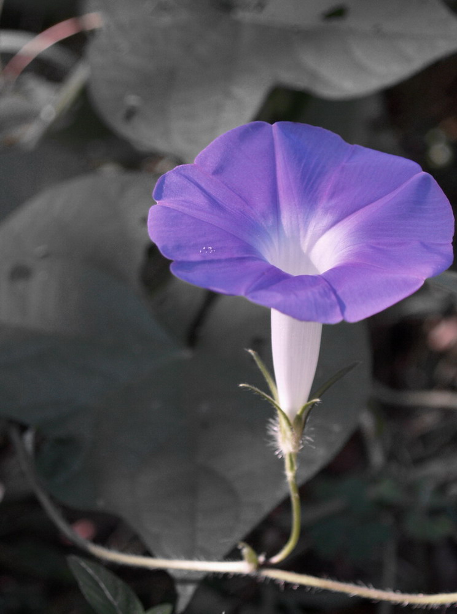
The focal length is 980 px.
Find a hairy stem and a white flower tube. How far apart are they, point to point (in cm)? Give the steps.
Hairy stem: pixel (295, 508), depth ≈ 17.6 cm
White flower tube: pixel (293, 359), depth ≈ 17.0 cm
Difference in the image plane ≈ 2.7 cm
Depth difference = 17.6 - 17.0 = 0.6 cm
Total distance = √(difference in the image plane² + depth difference²) = √(2.7² + 0.6²) = 2.8 cm
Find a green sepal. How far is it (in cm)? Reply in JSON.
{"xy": [265, 374], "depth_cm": 16.9}
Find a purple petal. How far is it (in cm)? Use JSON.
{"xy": [301, 223], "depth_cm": 18.1}
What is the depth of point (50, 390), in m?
0.25
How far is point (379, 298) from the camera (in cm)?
15.0
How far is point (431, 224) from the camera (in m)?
0.17
